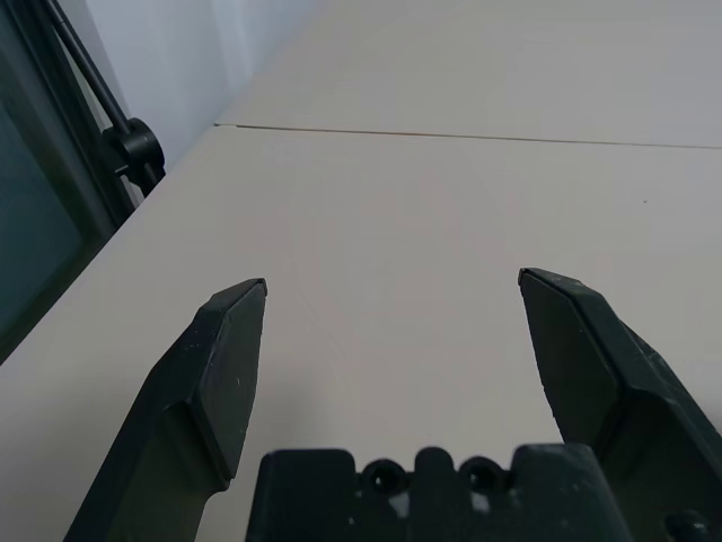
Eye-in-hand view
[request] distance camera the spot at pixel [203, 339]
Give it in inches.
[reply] ~3.6in
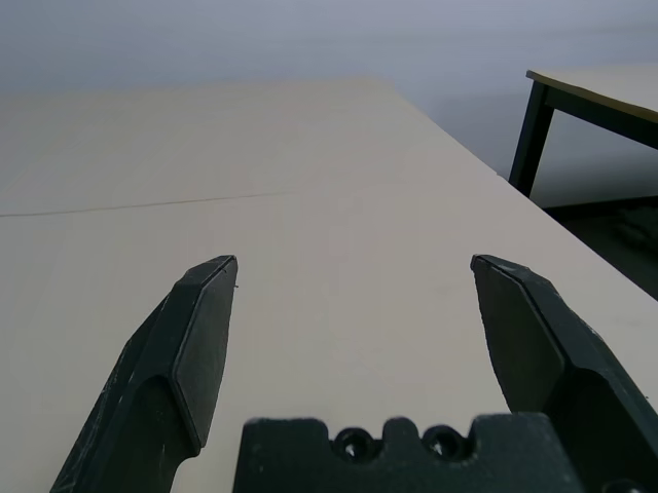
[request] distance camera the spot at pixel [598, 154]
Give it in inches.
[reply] ~66.5in
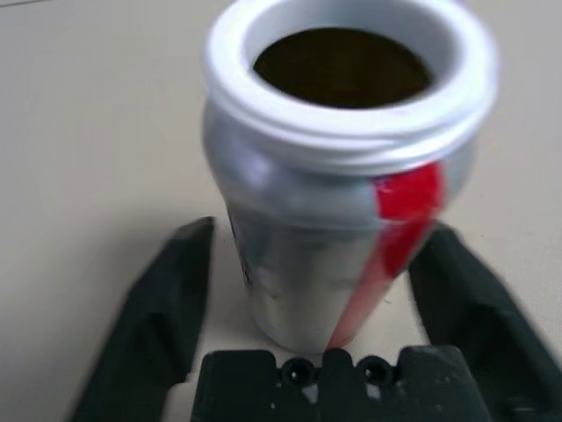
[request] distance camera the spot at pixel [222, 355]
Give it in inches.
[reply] ~2.7in
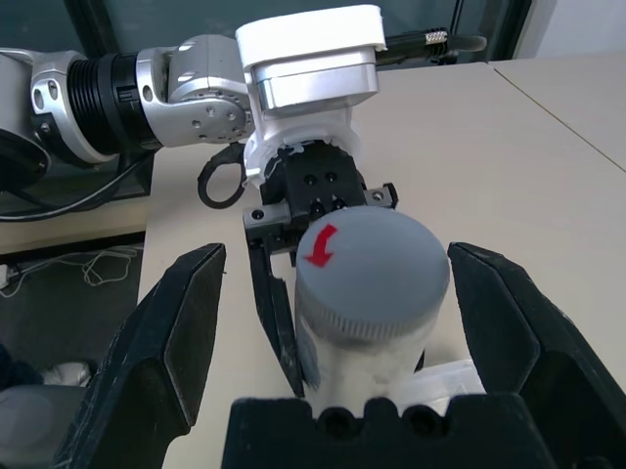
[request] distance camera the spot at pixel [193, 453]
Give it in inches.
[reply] ~10.6in
